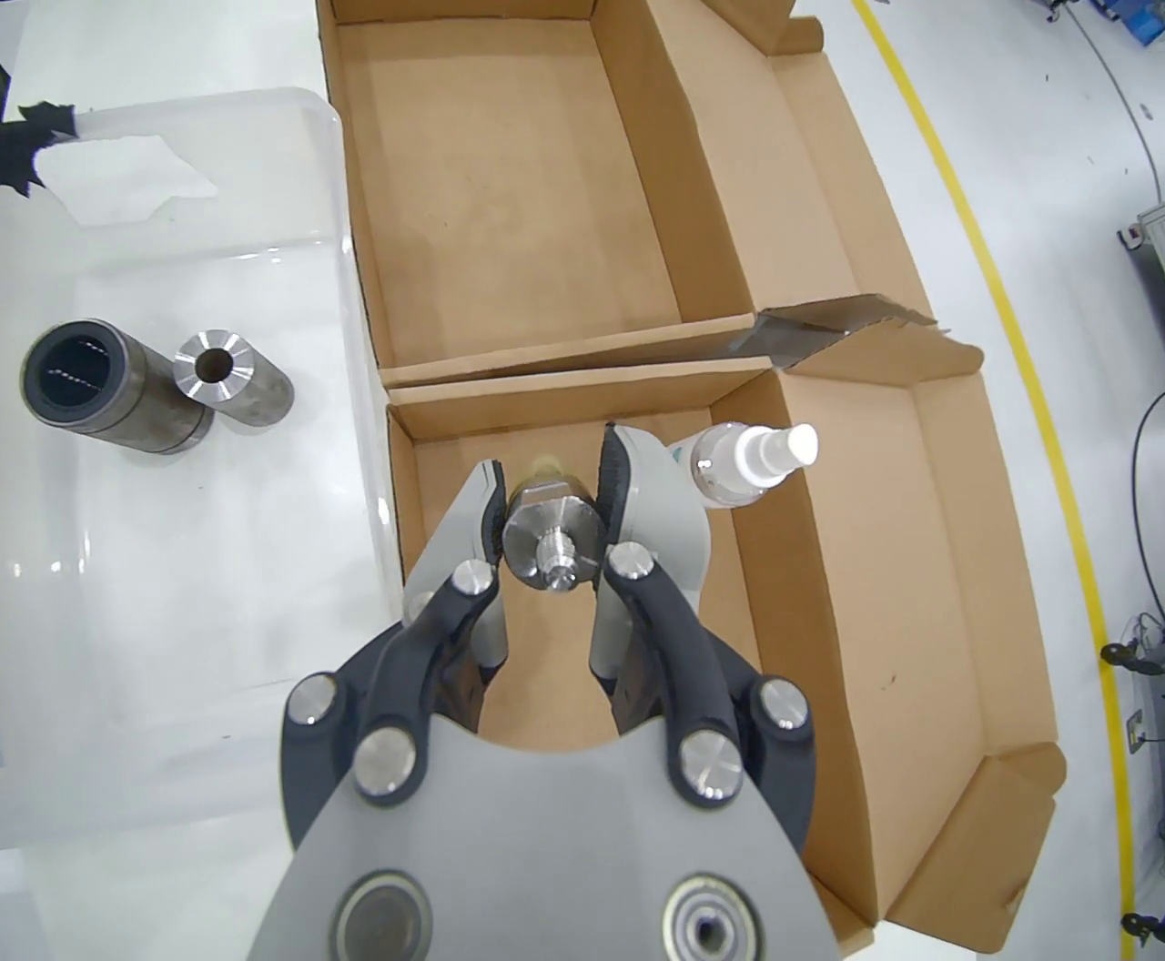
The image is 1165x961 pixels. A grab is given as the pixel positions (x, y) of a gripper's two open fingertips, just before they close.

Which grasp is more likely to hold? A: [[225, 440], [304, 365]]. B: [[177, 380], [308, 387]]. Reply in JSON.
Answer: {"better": "A", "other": "blocked"}

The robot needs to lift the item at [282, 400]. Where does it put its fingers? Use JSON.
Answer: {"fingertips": [[230, 328], [256, 441]]}

